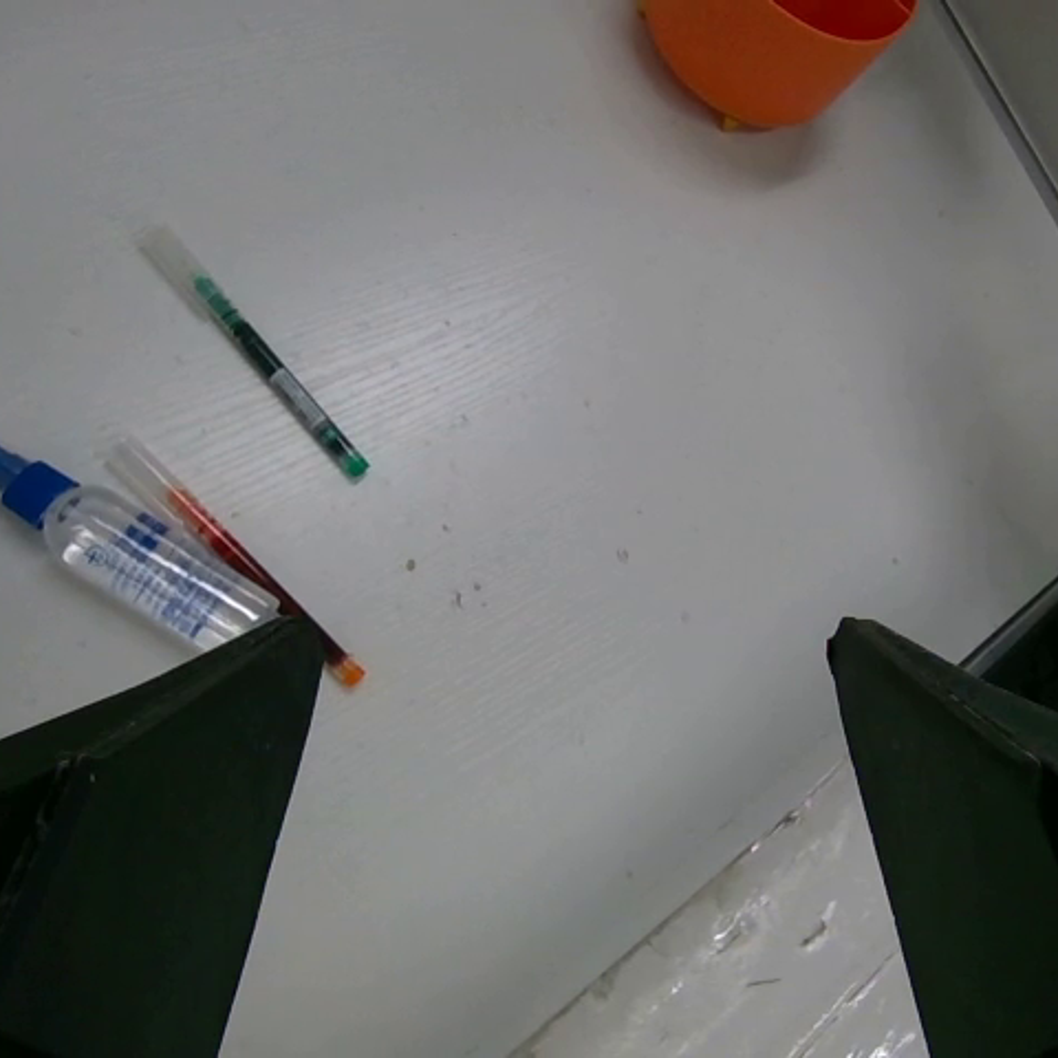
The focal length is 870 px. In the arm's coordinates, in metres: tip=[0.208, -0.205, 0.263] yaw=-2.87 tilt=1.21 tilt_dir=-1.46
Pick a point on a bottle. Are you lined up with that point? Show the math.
Bottle: pixel (113, 545)
Spot straight below the gripper: (371, 731)
Gap right in the image: about -0.106 m
Gap up in the image: about 0.066 m
Image right, in the arm's axes = (cos(yaw), sin(yaw)) = (cos(-2.87), sin(-2.87)) = (-0.963, -0.268)
Image up, in the arm's axes = (-sin(yaw), cos(yaw)) = (0.268, -0.963)
Move = gap right * image right + gap up * image up = -0.106 * (-0.963, -0.268) + 0.066 * (0.268, -0.963) = (0.120, -0.035) m
Goal = tip + move = (0.208, -0.205) + (0.120, -0.035) = (0.328, -0.240) m
Distance to move = sqrt(0.120^2 + (-0.035)^2) = 0.125 m
Lined up (within 0.02 m)? 0.125 >= 0.02, so no
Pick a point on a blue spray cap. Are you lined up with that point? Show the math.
Blue spray cap: pixel (31, 486)
Spot straight below the gripper: (371, 731)
Gap right in the image: about -0.136 m
Gap up in the image: about 0.086 m
Image right, in the arm's axes = (cos(yaw), sin(yaw)) = (cos(-2.87), sin(-2.87)) = (-0.963, -0.268)
Image up, in the arm's axes = (-sin(yaw), cos(yaw)) = (0.268, -0.963)
Move = gap right * image right + gap up * image up = -0.136 * (-0.963, -0.268) + 0.086 * (0.268, -0.963) = (0.154, -0.046) m
Goal = tip + move = (0.208, -0.205) + (0.154, -0.046) = (0.362, -0.251) m
Distance to move = sqrt(0.154^2 + (-0.046)^2) = 0.161 m
Lined up (within 0.02 m)? 0.161 >= 0.02, so no
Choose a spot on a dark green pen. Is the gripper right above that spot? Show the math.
Dark green pen: pixel (164, 247)
Spot straight below the gripper: (371, 731)
Gap right in the image: about -0.108 m
Gap up in the image: about 0.210 m
Image right, in the arm's axes = (cos(yaw), sin(yaw)) = (cos(-2.87), sin(-2.87)) = (-0.963, -0.268)
Image up, in the arm's axes = (-sin(yaw), cos(yaw)) = (0.268, -0.963)
Move = gap right * image right + gap up * image up = -0.108 * (-0.963, -0.268) + 0.210 * (0.268, -0.963) = (0.160, -0.173) m
Goal = tip + move = (0.208, -0.205) + (0.160, -0.173) = (0.368, -0.378) m
Distance to move = sqrt(0.160^2 + (-0.173)^2) = 0.236 m
Lined up (within 0.02 m)? 0.236 >= 0.02, so no
